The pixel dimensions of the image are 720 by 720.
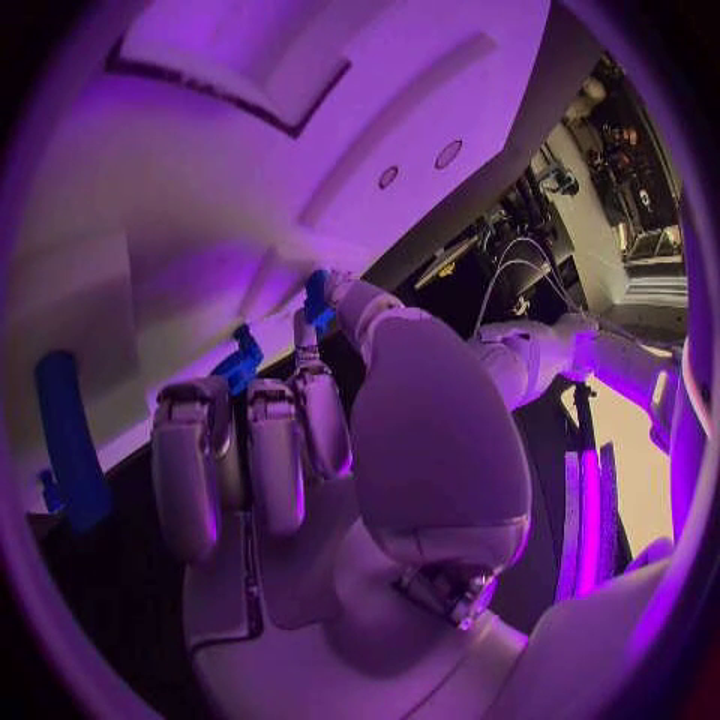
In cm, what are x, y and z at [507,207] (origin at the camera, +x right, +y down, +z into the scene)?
(46.1, -36.7, 43.6)

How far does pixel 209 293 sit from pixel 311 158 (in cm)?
6.8

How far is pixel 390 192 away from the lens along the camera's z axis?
10.7 cm

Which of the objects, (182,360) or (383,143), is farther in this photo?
(182,360)

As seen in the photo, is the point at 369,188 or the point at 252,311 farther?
the point at 252,311

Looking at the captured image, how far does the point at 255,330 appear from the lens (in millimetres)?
160

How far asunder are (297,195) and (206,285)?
0.053 m

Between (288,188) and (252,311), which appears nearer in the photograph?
(288,188)

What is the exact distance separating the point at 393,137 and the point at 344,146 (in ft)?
0.074

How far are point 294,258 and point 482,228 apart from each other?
1.386 m

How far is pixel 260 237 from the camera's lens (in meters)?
0.080

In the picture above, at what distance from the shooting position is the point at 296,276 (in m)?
0.131

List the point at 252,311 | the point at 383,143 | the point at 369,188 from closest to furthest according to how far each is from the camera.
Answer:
the point at 383,143, the point at 369,188, the point at 252,311

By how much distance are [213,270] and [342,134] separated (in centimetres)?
7.1

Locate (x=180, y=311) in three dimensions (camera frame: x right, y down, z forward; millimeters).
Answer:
(-82, -19, 74)

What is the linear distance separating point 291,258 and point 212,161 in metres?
0.071

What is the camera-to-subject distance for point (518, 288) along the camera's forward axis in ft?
3.485

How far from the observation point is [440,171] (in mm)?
116

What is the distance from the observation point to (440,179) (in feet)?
0.416

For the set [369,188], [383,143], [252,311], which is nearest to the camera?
[383,143]

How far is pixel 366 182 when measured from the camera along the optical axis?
0.280ft

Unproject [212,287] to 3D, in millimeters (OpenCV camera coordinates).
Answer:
(-68, -28, 81)

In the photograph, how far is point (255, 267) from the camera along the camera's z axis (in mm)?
95
